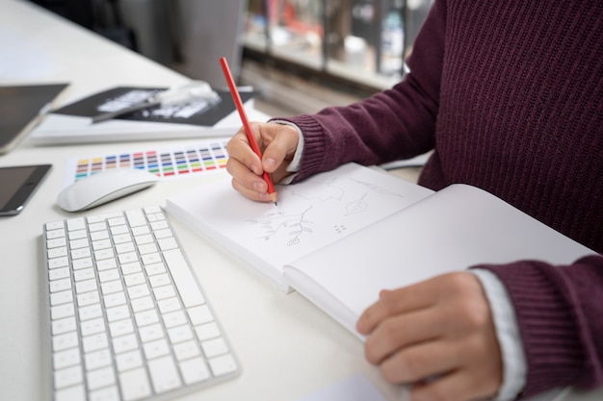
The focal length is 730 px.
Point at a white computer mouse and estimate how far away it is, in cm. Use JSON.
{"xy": [104, 187], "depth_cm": 71.4}
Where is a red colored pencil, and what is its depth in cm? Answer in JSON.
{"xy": [247, 124], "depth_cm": 69.3}
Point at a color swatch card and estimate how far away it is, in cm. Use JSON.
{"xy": [153, 161], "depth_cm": 81.3}
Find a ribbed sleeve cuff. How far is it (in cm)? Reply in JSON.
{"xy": [544, 324], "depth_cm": 47.8}
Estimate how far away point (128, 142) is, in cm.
87.4
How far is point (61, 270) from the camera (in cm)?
60.7
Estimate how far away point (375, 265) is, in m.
0.555
